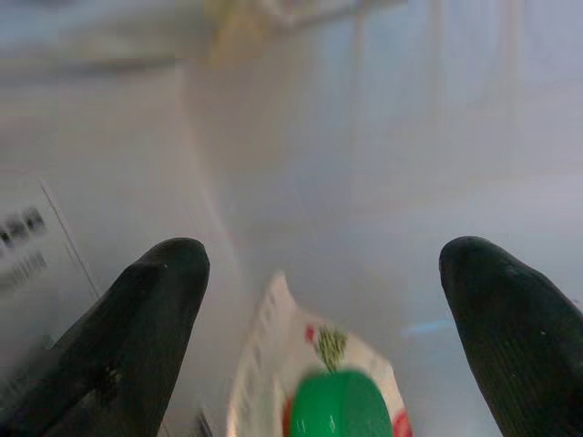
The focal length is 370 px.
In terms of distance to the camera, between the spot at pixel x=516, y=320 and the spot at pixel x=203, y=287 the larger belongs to the spot at pixel x=203, y=287.
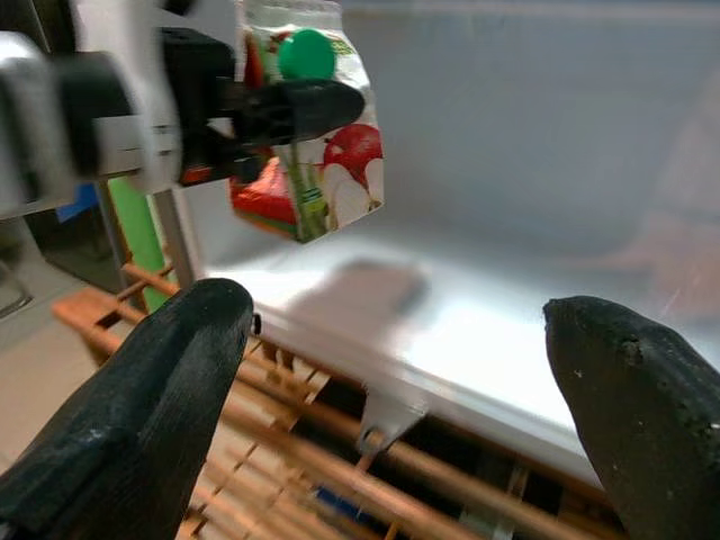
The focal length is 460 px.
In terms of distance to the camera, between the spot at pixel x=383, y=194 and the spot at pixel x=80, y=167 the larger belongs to the spot at pixel x=383, y=194.
